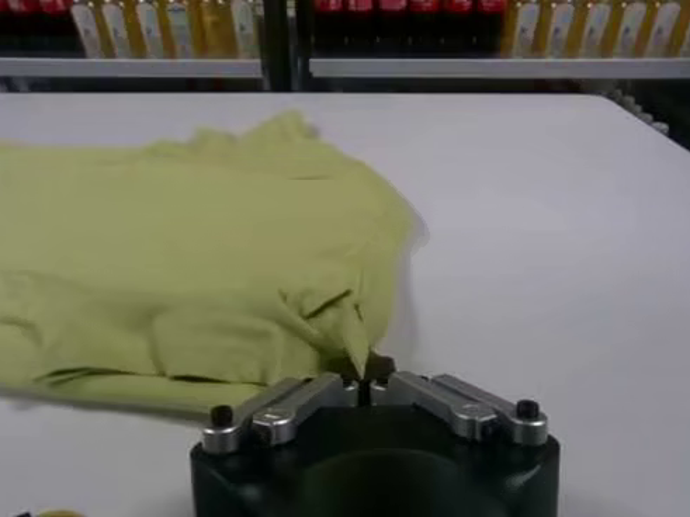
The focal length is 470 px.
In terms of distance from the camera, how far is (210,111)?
0.55 m

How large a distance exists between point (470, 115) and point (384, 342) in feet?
1.24

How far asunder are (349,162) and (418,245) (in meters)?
0.13

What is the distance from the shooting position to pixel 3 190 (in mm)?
390

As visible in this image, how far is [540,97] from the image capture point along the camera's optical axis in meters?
0.59

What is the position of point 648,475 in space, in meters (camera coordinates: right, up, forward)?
(0.123, -0.088, 0.185)

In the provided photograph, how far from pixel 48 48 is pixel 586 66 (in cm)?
122.6

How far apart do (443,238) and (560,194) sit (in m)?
0.13

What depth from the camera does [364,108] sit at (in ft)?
1.84

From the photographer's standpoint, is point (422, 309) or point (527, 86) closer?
point (422, 309)

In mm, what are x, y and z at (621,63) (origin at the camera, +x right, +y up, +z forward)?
(604, 424, 1009)

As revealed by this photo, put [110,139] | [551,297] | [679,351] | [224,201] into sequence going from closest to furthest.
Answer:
[679,351], [551,297], [224,201], [110,139]

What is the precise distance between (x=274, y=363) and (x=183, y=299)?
0.212ft

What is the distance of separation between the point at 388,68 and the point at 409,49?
0.07 meters

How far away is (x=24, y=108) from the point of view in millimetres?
567

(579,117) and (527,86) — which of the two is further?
(527,86)

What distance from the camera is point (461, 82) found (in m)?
1.23

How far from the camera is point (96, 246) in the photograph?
32.1cm

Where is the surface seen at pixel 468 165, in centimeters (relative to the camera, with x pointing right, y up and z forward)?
(11.5, 8.6, 43.2)

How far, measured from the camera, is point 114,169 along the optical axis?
0.41 m

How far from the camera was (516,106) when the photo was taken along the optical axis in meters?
0.57

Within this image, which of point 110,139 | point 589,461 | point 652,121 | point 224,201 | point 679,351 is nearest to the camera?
point 589,461

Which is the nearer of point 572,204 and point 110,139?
point 572,204
